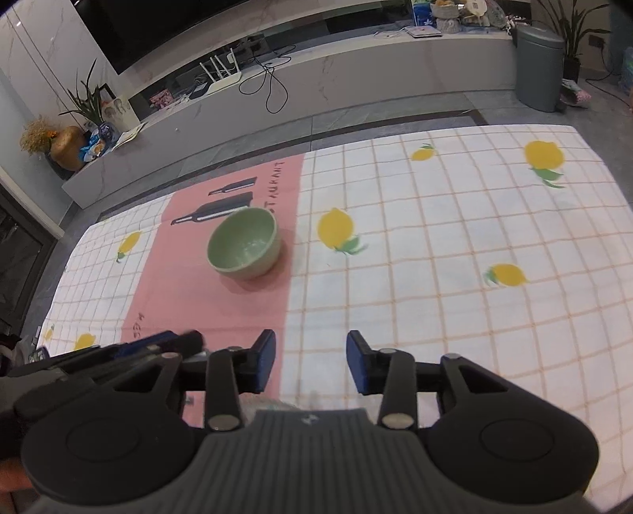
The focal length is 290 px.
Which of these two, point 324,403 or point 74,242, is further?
point 74,242

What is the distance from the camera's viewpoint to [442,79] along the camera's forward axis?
108.0cm

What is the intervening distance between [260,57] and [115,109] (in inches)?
39.86

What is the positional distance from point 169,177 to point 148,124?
0.360 meters

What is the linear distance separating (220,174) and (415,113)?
0.923 m

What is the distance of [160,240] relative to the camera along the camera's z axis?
0.496m

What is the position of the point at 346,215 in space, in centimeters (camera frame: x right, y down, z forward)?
(4.7, -6.9, 38.1)

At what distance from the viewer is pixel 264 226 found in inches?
14.50

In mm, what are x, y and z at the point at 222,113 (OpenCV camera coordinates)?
(-442, -779, 1310)

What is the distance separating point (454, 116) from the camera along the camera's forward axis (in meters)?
1.014

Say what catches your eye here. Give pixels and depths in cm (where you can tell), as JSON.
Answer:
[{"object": "pink strip", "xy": [206, 301], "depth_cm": 38.1}, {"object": "long grey bench", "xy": [317, 87], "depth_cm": 119.4}, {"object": "grey bin", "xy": [540, 67]}]

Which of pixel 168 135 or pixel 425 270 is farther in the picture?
pixel 168 135

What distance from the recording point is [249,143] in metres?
1.362

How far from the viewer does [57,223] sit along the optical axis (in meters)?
1.856

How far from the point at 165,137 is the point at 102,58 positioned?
0.768 meters

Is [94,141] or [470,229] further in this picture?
[94,141]

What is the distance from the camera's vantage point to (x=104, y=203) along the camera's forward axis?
175.8 cm

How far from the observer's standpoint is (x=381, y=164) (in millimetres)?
413
